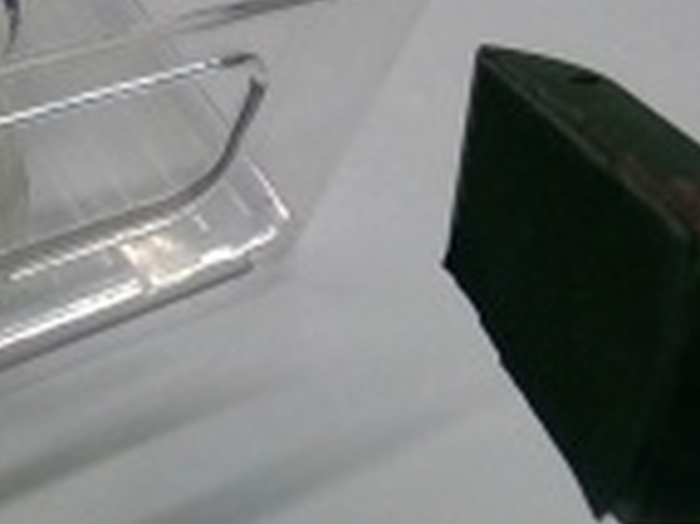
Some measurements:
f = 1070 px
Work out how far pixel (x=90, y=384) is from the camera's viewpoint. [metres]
0.176 m
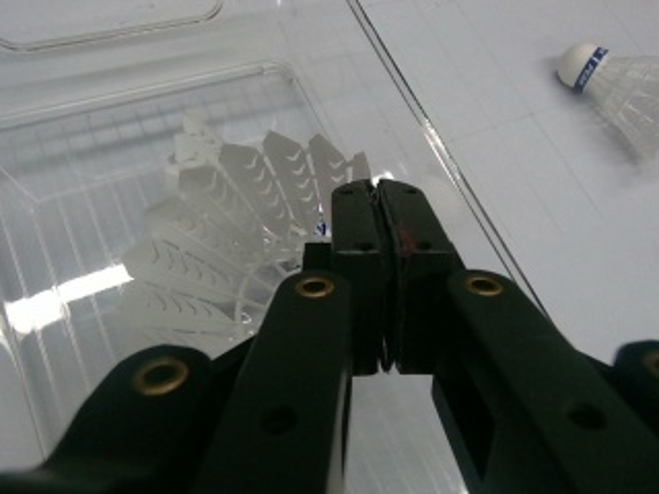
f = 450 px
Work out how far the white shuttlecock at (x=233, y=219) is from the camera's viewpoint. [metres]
0.159 m
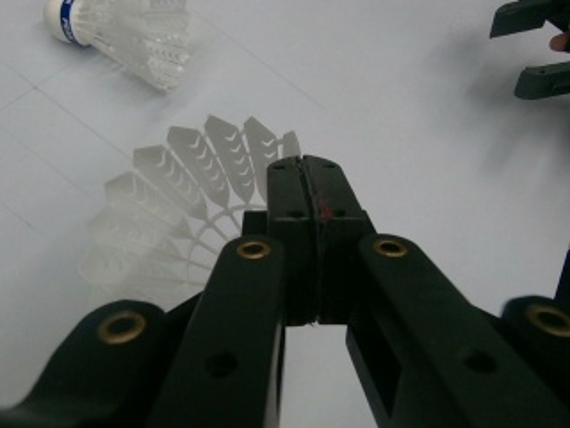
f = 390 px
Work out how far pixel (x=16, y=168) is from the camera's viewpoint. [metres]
0.201 m
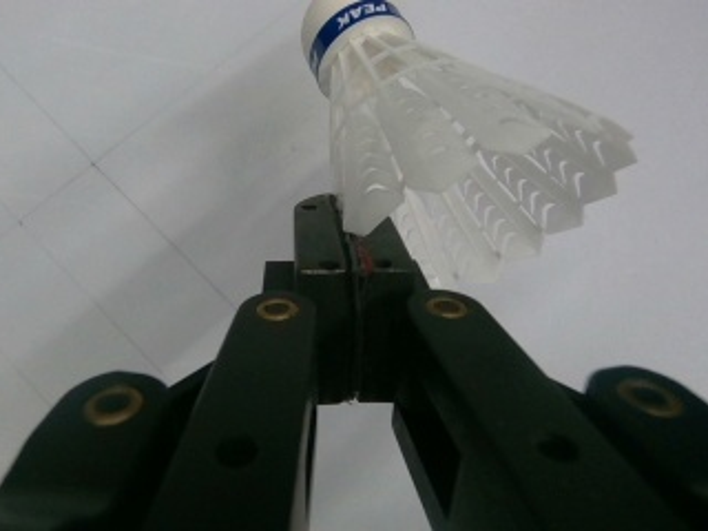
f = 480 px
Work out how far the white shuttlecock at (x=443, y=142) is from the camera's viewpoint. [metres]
0.097 m
